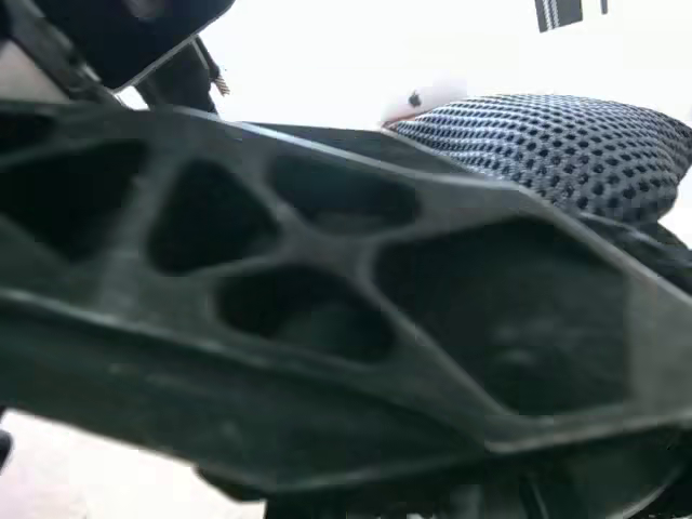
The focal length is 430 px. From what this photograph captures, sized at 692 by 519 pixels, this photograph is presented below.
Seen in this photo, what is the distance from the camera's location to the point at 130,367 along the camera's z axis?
47 millimetres

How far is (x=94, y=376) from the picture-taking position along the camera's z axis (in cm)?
4.6

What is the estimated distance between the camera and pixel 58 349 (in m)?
0.046

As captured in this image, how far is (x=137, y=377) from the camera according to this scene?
47 mm

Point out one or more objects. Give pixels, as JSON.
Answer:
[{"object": "mesh", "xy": [562, 141]}]
